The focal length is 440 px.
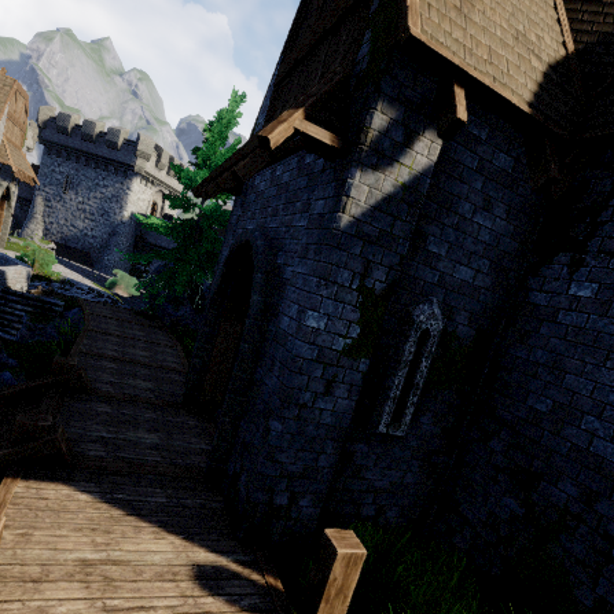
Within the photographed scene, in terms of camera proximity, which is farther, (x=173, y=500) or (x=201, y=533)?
(x=173, y=500)

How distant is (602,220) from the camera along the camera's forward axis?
5.40m

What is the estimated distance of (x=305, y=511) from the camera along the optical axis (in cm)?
537

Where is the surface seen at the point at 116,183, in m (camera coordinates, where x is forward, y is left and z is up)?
(44.61, 18.20, 11.55)

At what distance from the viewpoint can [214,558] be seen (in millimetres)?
4734

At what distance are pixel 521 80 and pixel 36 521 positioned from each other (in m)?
7.49

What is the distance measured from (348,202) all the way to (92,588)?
181 inches

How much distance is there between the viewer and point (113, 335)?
46.1ft

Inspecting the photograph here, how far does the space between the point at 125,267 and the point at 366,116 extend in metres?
44.1

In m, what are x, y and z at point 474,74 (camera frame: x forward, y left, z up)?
(4.87, -1.77, 2.40)

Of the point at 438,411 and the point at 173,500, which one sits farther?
the point at 438,411

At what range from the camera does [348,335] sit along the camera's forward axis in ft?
17.1

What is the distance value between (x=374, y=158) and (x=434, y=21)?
155cm

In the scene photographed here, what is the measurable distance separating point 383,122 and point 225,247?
237 inches

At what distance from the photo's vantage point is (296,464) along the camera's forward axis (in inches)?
206

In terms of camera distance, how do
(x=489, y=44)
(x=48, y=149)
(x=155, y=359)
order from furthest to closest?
(x=48, y=149) > (x=155, y=359) > (x=489, y=44)

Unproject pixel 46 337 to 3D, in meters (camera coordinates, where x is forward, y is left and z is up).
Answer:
(12.31, 7.12, -0.90)

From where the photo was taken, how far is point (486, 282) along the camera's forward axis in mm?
6099

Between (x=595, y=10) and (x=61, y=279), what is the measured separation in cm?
2402

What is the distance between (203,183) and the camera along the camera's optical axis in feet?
33.5

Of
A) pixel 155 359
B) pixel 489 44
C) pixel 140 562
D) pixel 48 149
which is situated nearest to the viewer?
pixel 140 562

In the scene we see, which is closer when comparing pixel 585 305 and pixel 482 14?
pixel 585 305

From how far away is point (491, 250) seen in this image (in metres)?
6.04
